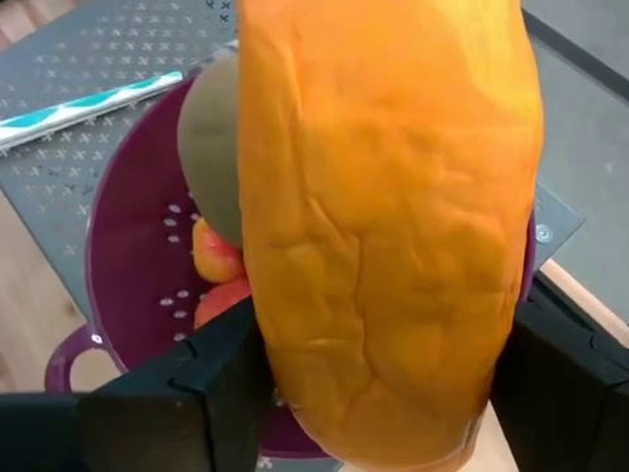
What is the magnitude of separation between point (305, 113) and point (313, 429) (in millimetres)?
61

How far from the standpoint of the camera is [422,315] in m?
0.071

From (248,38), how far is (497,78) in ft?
0.128

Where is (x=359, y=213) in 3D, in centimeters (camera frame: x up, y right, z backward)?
(0.4, 0.7, -6.7)

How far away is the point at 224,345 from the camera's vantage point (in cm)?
7.3

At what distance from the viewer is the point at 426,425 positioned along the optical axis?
81mm

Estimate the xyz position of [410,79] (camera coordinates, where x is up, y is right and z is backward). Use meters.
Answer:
(0.023, 0.014, -0.063)

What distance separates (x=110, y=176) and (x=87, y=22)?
18.6cm

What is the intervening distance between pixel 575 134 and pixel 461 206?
1507mm

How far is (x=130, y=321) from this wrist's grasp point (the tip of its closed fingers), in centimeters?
8.9

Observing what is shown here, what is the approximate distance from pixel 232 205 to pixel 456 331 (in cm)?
8.5

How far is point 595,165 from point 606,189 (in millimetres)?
82

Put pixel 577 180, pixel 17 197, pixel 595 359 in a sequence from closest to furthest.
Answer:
1. pixel 595 359
2. pixel 17 197
3. pixel 577 180

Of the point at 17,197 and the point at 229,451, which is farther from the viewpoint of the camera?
the point at 17,197

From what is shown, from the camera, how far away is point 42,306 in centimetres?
36.6

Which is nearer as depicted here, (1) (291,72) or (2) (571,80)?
(1) (291,72)

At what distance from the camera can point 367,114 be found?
6.4 cm

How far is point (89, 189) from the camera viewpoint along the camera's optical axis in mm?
242

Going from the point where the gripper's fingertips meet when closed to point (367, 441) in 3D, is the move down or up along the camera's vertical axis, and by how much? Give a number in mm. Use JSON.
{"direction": "down", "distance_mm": 23}

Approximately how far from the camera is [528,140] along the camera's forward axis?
6.6 cm

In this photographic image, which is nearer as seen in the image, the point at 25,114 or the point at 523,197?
the point at 523,197

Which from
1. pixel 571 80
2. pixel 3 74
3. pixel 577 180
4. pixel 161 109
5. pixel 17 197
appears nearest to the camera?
pixel 161 109

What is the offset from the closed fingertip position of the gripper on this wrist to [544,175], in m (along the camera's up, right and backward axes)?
(0.204, 0.686, -1.150)

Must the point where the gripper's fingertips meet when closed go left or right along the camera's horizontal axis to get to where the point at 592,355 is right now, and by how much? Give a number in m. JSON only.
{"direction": "right", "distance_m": 0.026}

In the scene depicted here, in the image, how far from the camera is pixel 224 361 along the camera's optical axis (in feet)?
0.224

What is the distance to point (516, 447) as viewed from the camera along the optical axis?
0.265 ft

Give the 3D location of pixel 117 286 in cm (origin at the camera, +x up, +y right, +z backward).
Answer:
(-1.7, -6.7, -15.1)
